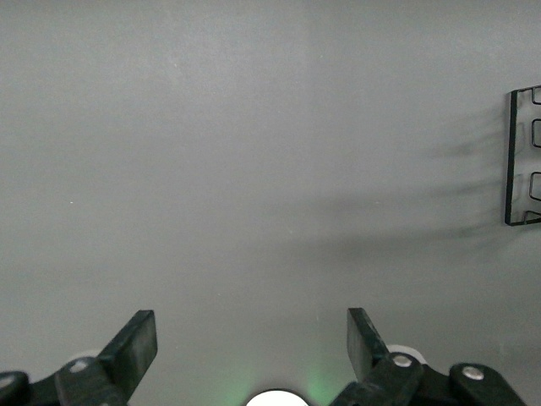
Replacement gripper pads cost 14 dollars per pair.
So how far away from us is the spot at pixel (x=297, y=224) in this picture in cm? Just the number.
57.5

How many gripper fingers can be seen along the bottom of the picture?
Two

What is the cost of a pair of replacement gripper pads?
14 dollars

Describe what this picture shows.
A mostly bare grey surface with part of a black wire object at the right edge, two dark gripper fingers at the bottom corners and a bright white round shape between them.

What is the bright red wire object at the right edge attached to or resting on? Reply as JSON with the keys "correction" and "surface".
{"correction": "the wire object is black, not red", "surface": "a plain grey surface"}

